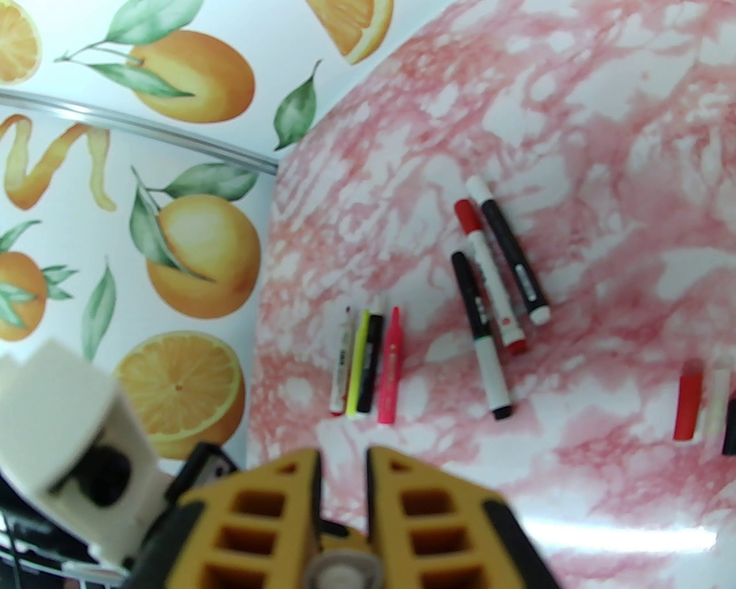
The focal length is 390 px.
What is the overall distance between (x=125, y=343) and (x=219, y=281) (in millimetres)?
251

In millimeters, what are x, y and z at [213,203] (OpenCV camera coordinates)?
(-298, -166, 821)

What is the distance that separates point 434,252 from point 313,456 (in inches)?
11.83

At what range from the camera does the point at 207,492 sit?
6.4 centimetres

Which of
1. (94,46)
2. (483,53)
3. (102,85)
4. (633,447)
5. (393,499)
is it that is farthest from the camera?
(102,85)

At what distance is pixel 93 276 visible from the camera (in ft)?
2.133

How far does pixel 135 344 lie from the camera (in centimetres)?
67.7

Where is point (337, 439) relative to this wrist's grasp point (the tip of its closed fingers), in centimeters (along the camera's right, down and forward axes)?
(-1.2, 14.3, 33.9)

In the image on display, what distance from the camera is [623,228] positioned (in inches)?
7.89

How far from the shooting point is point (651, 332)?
6.74 inches

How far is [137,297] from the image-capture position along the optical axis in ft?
2.288

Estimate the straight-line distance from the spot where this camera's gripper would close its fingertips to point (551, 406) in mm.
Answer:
196

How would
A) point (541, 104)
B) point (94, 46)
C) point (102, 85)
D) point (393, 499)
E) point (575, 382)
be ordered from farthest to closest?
point (102, 85) → point (94, 46) → point (541, 104) → point (575, 382) → point (393, 499)

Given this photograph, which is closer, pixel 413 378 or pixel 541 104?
pixel 541 104

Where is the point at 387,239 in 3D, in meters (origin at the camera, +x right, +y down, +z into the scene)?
(0.047, -0.043, 0.430)

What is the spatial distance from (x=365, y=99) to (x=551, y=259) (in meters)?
0.415

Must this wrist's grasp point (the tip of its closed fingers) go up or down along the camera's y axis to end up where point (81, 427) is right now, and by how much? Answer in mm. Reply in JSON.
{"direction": "up", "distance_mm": 17}

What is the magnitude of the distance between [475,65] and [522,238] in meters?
0.214

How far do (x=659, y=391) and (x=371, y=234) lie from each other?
361 millimetres

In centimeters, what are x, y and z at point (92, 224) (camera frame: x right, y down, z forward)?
(-52.7, -11.1, 66.2)

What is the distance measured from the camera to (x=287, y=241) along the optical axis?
2.246 ft

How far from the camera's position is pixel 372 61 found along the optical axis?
554mm

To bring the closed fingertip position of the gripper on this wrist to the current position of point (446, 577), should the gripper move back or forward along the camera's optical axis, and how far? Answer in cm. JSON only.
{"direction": "back", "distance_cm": 4.2}

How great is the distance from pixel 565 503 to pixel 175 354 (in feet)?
2.386

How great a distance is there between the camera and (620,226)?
7.97 inches

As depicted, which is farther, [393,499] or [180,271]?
[180,271]

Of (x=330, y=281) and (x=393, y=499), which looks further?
(x=330, y=281)
